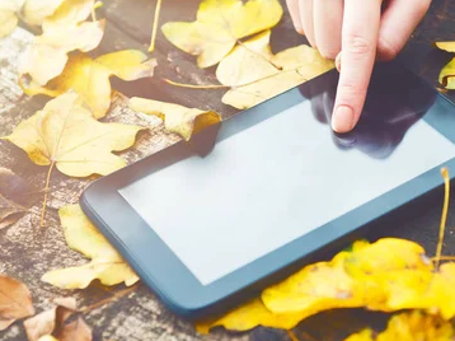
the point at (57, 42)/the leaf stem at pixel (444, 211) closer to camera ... The leaf stem at pixel (444, 211).
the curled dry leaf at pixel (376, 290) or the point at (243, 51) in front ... The curled dry leaf at pixel (376, 290).
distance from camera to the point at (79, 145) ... 0.532 m.
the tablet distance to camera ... 0.504 m.
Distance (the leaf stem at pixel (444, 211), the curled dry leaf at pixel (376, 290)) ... 0.059 m.
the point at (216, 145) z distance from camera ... 0.521 m.
